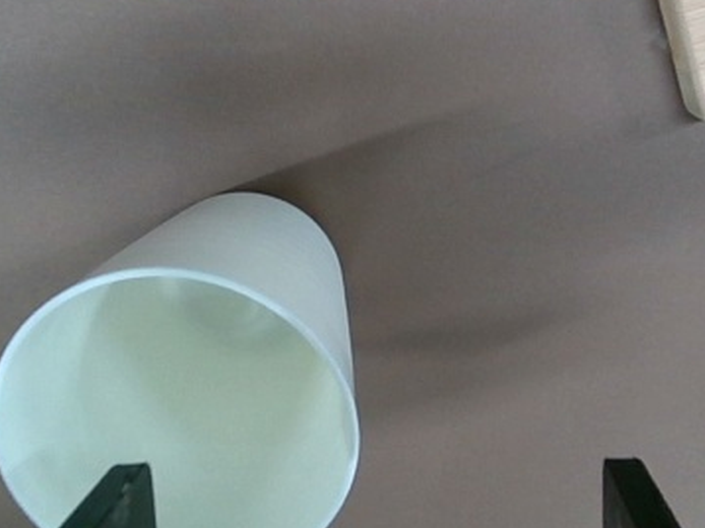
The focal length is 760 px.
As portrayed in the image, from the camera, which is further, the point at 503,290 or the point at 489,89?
the point at 503,290

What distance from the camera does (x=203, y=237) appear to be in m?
0.18

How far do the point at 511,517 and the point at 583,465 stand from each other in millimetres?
32

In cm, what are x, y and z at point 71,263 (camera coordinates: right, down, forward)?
(-8.4, -0.1, 24.0)

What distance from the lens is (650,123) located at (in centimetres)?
21.2

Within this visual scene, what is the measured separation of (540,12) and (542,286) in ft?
0.27

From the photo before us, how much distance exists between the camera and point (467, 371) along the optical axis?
247 millimetres

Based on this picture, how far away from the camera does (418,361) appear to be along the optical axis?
0.25 meters

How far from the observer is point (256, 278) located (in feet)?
0.52

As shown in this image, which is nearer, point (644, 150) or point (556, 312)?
point (644, 150)

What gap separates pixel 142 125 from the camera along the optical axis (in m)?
0.22

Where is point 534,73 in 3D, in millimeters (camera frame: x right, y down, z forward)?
(52, -54, 209)

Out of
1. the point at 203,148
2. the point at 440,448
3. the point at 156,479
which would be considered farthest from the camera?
the point at 440,448

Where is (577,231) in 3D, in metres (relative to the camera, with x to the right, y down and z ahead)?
(0.069, -0.010, 0.227)

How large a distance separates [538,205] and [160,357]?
11.7 cm

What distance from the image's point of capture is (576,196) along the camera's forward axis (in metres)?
0.22

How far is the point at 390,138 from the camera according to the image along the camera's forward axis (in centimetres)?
21.9

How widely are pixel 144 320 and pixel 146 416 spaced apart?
0.03 meters

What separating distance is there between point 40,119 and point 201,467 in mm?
108

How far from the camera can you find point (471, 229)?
228 millimetres

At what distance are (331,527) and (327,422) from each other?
101 millimetres

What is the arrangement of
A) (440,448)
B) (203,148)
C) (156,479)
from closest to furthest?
(156,479), (203,148), (440,448)
